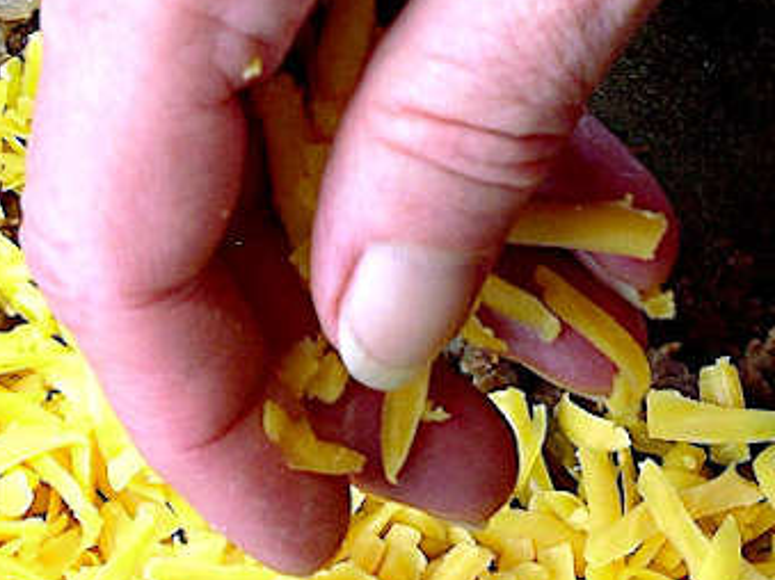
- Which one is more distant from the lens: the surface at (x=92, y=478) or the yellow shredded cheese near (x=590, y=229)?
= surface at (x=92, y=478)
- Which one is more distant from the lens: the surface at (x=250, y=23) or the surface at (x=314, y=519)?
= surface at (x=314, y=519)
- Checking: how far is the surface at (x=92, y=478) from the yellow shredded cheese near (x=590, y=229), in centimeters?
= 8.8
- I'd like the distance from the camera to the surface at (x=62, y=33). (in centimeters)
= 27.3
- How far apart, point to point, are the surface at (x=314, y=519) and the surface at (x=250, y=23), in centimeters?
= 7.6
